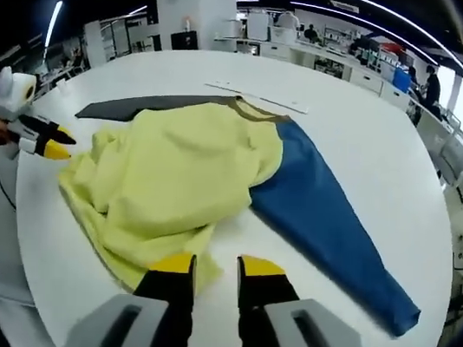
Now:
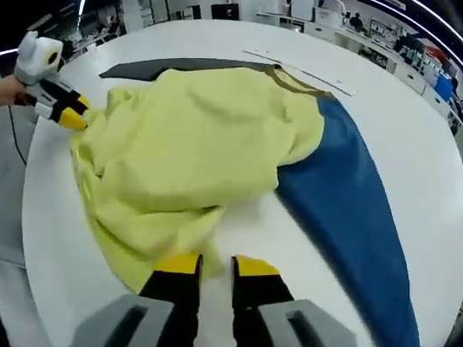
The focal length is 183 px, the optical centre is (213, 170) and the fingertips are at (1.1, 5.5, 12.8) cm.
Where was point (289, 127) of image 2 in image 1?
[254, 154]
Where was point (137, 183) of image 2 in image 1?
[139, 214]
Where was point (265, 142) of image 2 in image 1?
[236, 169]
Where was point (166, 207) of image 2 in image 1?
[166, 231]
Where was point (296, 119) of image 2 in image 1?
[259, 146]
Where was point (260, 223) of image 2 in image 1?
[243, 234]
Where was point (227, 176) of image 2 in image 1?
[210, 200]
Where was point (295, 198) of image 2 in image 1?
[268, 211]
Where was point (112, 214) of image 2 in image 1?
[121, 244]
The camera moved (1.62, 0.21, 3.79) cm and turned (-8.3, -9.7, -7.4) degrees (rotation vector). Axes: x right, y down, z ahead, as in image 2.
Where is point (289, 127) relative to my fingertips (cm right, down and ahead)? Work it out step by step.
In image 1: (254, 154)
Lens distortion: small
Without the rotation = (254, 154) rotated by (8.3, 9.7, 7.4) degrees = (293, 133)
Disparity in y = 133 - 127 = 6 px, too small to triangulate
Depth by eye: about 16.8 cm
Right of the camera: about 7.5 cm
Down from the camera: about -4.3 cm
From the fingertips = (right, down, depth) - fingertips = (7.5, -4.3, 16.8) - (1.1, 5.5, 12.8) = (6.4, -9.8, 4.0) cm
If I closed now, would that point be between the fingertips? no
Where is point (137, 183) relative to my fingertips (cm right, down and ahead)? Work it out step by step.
In image 1: (139, 214)
Lens distortion: small
Without the rotation = (139, 214) rotated by (8.3, 9.7, 7.4) degrees = (171, 178)
Disparity in x = 171 - 137 = 34 px
Pixels from centre = 171 - 213 = -42 px
Depth = (focal length * move right - pixels from centre * move ahead) / disparity = (183 * 1.62 - (-42) * 3.79) / 34 = (296.46 - (-159.18)) / 34 = 455.64 / 34 = 13.4 cm
Right of the camera: about -5.9 cm
Down from the camera: about 1.0 cm
From the fingertips = (right, down, depth) - fingertips = (-5.9, 1.0, 13.4) - (1.1, 5.5, 12.8) = (-7.0, -4.5, 0.6) cm
If I closed now, would that point be between the fingertips? no
